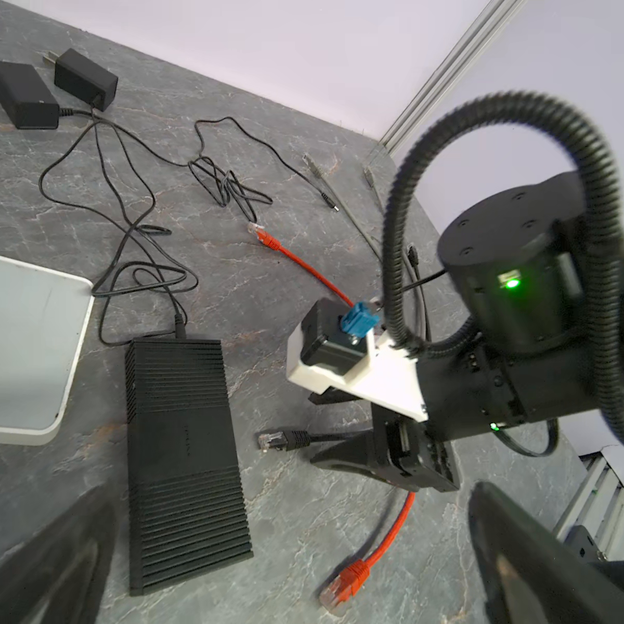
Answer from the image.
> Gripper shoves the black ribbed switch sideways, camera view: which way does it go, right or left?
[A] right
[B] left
[B]
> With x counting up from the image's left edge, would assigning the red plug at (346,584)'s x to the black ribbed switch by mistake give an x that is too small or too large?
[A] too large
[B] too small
[A]
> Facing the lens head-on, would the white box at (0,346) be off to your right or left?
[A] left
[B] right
[B]
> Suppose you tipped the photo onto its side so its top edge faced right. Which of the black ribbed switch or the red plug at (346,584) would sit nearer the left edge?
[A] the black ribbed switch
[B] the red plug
[B]
